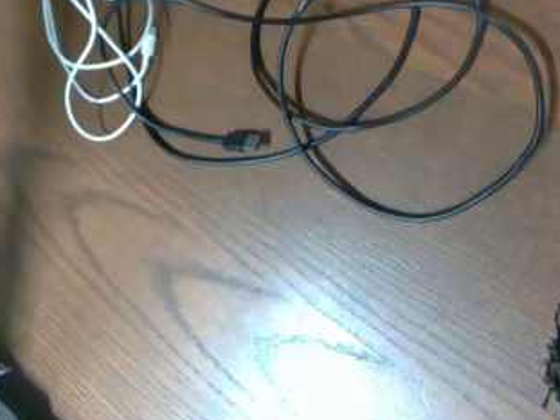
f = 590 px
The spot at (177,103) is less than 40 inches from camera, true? yes
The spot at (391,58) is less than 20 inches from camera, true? yes
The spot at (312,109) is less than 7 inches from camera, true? no
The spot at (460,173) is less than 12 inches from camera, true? no
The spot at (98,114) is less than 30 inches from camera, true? yes
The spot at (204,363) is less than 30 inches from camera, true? yes
